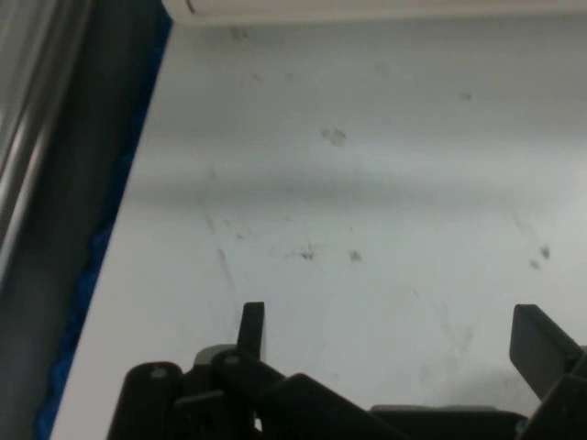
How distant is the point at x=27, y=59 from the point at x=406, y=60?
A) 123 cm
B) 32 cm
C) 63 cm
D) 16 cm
B) 32 cm
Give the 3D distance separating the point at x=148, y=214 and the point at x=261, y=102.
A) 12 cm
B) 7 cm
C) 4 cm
A) 12 cm
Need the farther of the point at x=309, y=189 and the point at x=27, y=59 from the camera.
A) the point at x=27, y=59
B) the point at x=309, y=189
A) the point at x=27, y=59
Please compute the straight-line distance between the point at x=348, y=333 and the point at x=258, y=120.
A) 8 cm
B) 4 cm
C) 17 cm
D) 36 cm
C) 17 cm
